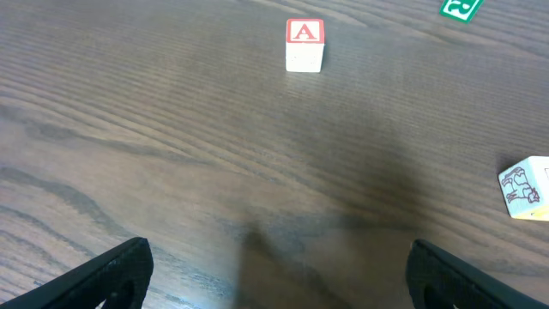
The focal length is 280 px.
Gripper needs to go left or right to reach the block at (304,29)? Right, judging by the image.
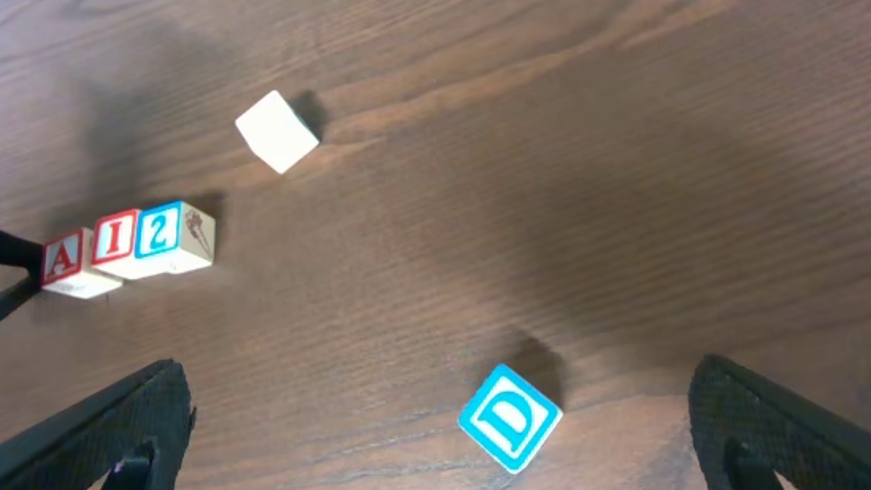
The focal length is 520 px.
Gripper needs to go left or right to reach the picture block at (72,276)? Left, judging by the image.
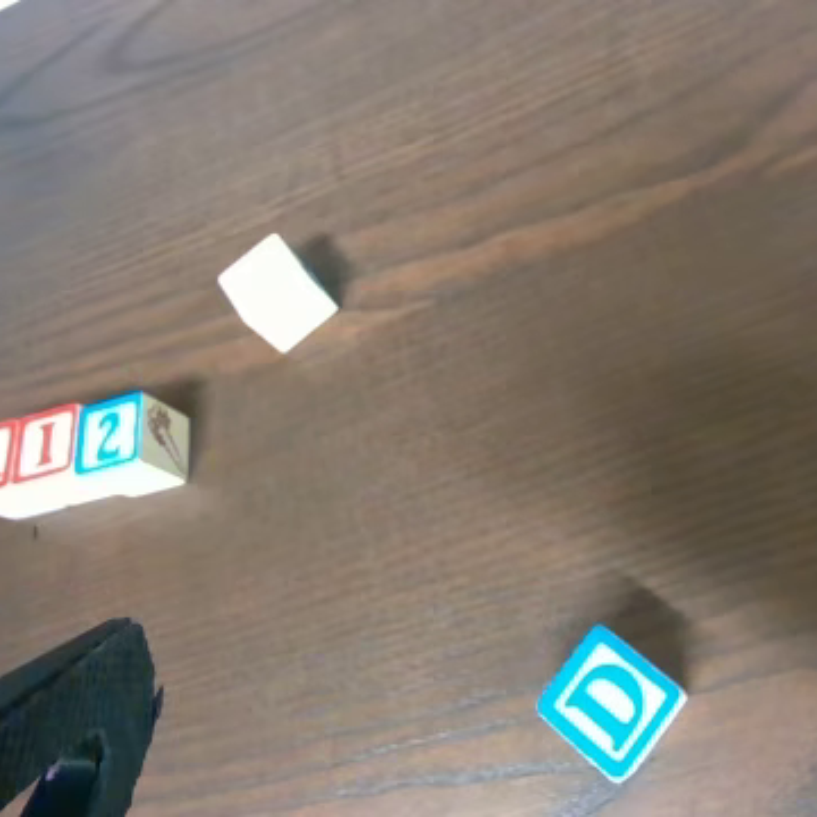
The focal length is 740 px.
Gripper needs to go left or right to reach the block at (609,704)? Right, judging by the image.
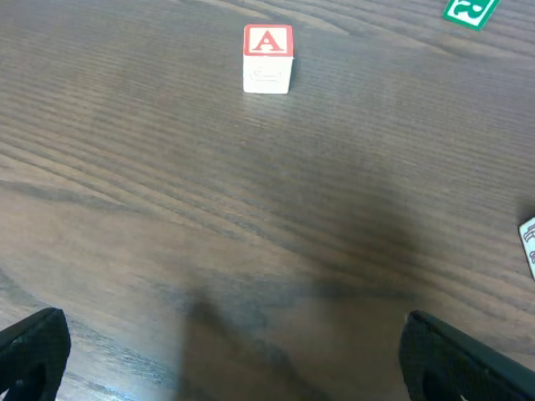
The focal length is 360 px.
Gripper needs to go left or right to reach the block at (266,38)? Right, judging by the image.
